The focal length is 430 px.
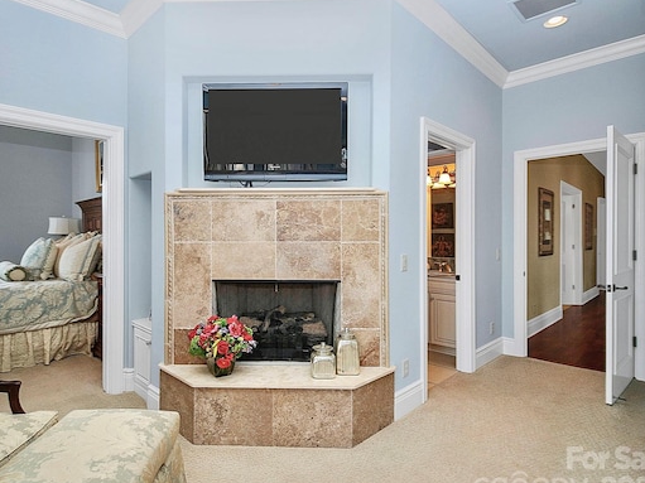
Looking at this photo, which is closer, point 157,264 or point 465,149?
point 157,264

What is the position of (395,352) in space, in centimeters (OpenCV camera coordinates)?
(49, 75, 292)

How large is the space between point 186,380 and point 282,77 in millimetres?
2020

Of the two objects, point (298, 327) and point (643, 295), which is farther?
point (643, 295)

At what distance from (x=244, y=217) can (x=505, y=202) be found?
9.47 ft

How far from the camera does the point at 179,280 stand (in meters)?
2.74

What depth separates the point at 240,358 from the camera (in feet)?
9.18

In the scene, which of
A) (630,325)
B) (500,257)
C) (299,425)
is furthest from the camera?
(500,257)

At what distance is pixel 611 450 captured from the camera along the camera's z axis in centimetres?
249

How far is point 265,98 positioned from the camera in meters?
2.82

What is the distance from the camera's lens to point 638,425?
2.82 metres

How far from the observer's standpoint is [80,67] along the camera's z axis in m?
2.98

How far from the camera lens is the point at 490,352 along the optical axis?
4210mm

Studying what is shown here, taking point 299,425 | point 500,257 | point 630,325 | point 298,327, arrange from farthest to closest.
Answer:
1. point 500,257
2. point 630,325
3. point 298,327
4. point 299,425

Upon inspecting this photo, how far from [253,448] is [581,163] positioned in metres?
7.37

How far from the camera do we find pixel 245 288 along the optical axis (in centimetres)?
291

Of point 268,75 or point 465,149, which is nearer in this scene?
point 268,75

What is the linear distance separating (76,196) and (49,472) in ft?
18.8

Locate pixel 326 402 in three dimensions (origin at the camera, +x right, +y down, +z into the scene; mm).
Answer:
(17, 938, 2462)

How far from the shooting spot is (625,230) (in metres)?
3.36

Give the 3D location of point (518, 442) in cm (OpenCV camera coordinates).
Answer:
(115, 119, 258)

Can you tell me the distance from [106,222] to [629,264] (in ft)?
13.3

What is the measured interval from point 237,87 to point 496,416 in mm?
2793
